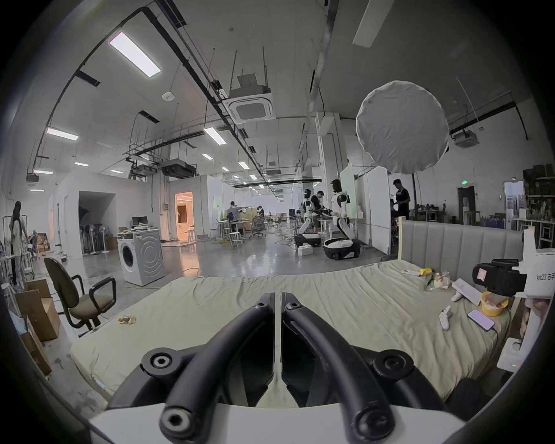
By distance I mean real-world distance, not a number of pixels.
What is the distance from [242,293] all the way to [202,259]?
3.265 m

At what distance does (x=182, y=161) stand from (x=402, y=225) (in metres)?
7.399

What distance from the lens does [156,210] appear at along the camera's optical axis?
19.968 ft

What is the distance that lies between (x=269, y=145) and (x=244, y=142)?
5.857 feet

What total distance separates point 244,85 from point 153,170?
17.656ft

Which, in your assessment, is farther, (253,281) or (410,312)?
(253,281)

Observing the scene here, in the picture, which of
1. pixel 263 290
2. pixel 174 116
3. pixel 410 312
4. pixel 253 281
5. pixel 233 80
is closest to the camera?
pixel 410 312

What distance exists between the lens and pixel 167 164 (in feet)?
18.162

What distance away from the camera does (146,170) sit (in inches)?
217.95

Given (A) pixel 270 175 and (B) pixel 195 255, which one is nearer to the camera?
(B) pixel 195 255

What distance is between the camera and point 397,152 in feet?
3.569

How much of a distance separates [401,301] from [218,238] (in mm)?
6750

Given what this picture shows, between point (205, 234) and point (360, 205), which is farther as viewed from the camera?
point (205, 234)

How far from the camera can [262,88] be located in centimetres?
259.1

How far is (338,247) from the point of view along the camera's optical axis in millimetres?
2915

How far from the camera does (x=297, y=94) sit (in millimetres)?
4601

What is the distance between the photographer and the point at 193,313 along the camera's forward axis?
0.691 meters

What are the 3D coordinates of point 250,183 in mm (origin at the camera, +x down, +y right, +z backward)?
(-1868, -1287, -7608)

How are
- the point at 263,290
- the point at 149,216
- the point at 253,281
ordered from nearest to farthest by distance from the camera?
the point at 263,290 < the point at 253,281 < the point at 149,216

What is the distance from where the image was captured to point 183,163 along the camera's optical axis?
19.449 ft

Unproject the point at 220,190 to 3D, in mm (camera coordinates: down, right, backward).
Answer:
(-1559, -2759, -7596)

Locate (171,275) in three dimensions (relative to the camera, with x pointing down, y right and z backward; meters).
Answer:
(0.973, -1.959, -2.523)

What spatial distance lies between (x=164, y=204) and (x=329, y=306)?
8.021 m
